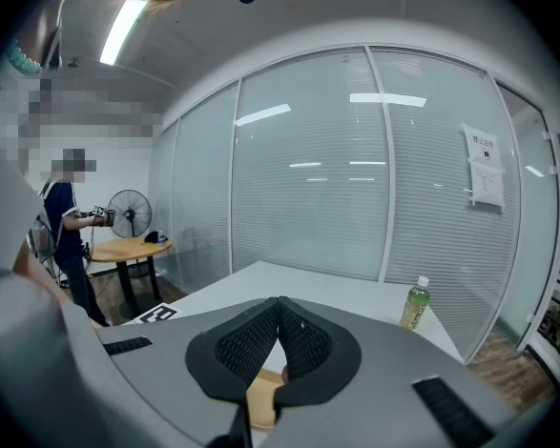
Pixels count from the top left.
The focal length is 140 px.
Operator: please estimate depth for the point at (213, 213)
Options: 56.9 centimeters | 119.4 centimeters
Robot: 119.4 centimeters
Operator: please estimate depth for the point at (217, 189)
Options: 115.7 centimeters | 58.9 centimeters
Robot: 115.7 centimeters
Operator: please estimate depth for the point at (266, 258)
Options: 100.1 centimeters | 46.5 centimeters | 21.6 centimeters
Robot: 100.1 centimeters
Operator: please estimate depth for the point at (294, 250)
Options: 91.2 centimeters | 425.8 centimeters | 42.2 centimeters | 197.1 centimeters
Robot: 91.2 centimeters
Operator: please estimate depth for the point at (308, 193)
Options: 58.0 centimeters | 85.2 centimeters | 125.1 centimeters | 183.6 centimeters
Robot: 85.2 centimeters
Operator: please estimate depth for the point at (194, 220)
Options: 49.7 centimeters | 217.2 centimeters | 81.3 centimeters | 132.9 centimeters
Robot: 132.9 centimeters
